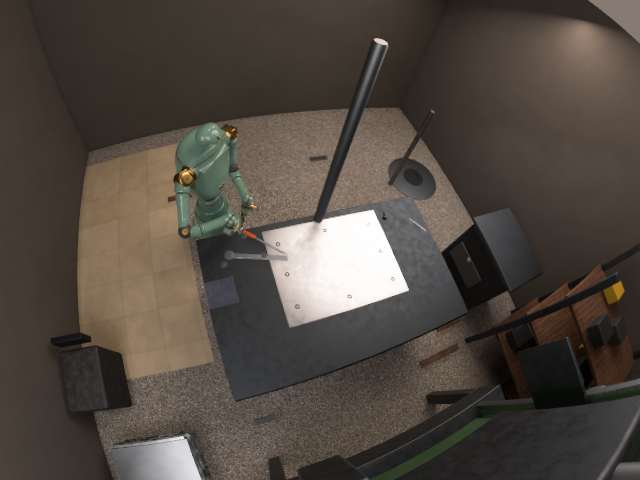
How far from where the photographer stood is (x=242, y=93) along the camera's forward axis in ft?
10.983

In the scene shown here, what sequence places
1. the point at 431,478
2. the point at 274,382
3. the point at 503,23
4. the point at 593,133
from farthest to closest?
the point at 503,23, the point at 593,133, the point at 274,382, the point at 431,478

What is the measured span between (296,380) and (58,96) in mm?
3643

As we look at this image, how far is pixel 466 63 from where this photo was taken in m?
2.960

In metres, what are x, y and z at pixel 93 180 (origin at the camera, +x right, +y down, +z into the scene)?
(-2.737, -0.719, 2.866)

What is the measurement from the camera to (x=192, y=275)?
8.658 feet

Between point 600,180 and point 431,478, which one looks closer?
point 431,478

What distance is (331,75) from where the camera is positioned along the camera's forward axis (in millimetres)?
3540

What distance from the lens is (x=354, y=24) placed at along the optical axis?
2.898m

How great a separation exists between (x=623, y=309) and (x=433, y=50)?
3.882 metres

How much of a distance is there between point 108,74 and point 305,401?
3824mm

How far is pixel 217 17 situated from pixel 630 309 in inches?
193.84

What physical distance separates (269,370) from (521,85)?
11.485 ft

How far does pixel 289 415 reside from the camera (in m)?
2.241

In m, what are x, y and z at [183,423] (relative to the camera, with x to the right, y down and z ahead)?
(-1.149, 1.544, 2.022)

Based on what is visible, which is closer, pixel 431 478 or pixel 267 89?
pixel 431 478

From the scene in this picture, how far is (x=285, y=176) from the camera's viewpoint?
3376 millimetres

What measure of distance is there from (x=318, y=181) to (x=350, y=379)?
7.096ft

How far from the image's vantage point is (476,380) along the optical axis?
2.647m

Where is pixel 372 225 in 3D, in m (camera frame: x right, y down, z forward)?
(0.405, -0.112, 2.292)

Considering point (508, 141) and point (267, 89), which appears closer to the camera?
point (508, 141)

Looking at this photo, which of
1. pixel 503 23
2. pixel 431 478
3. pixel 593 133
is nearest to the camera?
pixel 431 478

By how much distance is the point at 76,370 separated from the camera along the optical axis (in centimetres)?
159.4
